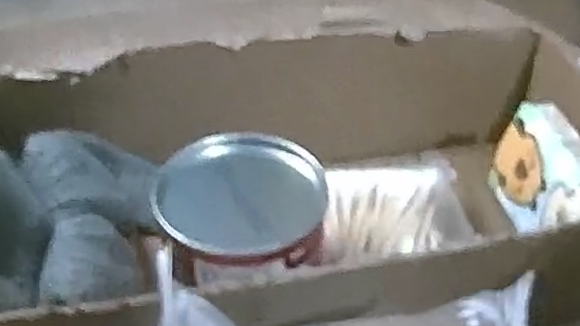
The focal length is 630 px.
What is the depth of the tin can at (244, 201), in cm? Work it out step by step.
Actual size ≈ 5.4 cm
Edges: (155, 217), (327, 188)
Size in pixels = √((327 - 155)² + (217 - 188)²) = 174 px
Depth = focal length · actual size / size in pixels = 630 · 5.4 / 174 = 19.6 cm
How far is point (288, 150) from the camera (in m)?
0.211
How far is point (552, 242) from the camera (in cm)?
19.8
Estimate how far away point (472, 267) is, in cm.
19.3
